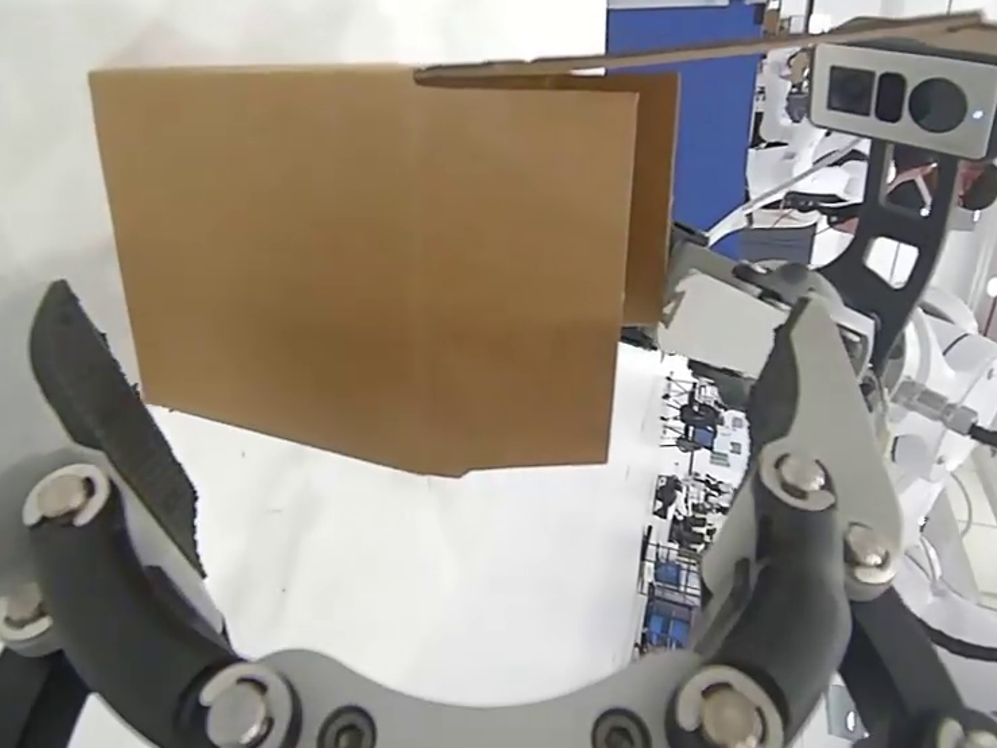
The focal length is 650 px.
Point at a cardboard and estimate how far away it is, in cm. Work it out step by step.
Location: (402, 267)
Edge pixels: (439, 66), (463, 472)
Apparent size = sqrt((463 - 439)^2 + (472 - 66)^2) = 407 px
Actual size: about 7.6 cm
Distance = focal length * actual size / apparent size = 650 * 7.6 / 407 = 12.1 cm
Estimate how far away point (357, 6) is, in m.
0.225
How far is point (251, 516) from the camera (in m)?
0.203
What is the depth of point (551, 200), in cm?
11.1
